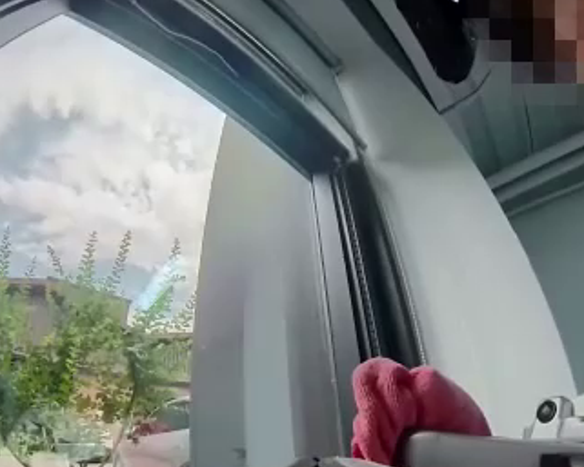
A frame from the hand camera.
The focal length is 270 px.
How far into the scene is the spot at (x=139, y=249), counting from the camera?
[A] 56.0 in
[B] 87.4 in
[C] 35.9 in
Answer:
[B]
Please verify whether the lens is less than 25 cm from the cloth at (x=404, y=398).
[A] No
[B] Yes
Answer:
[B]
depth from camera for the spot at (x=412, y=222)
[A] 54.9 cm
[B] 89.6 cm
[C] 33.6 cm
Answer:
[A]
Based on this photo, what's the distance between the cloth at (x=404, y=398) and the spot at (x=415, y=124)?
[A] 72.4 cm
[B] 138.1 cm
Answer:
[A]
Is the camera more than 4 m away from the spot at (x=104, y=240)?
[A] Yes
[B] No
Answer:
[B]
